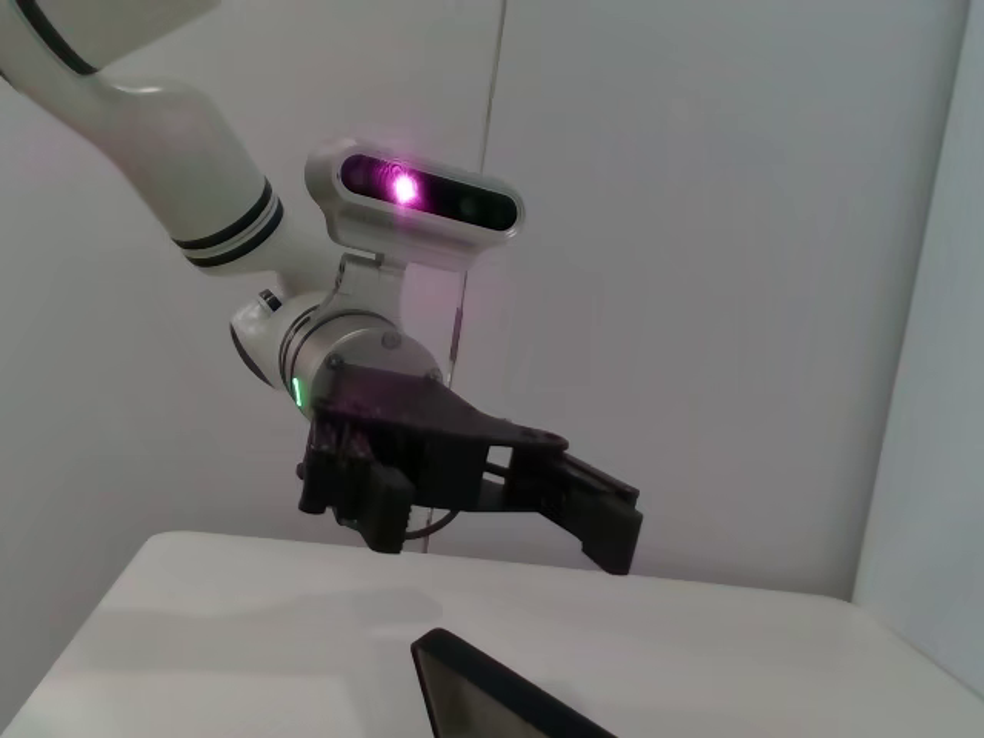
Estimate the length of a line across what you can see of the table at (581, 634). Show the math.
True size ≈ 59.3 cm
Edge pixels: (77, 634), (892, 634)
Size in pixels = 892 - 77 = 815 px
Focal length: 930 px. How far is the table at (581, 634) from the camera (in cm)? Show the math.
Distance from the camera = focal length × true size / size in pixels = 930 × 59.3 / 815 = 67.7 cm
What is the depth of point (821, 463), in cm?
80.0
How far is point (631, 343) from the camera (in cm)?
75.5
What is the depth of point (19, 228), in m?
0.692
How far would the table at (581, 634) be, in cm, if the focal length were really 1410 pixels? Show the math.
Distance from the camera = focal length × true size / size in pixels = 1410 × 59.3 / 815 = 102.6 cm
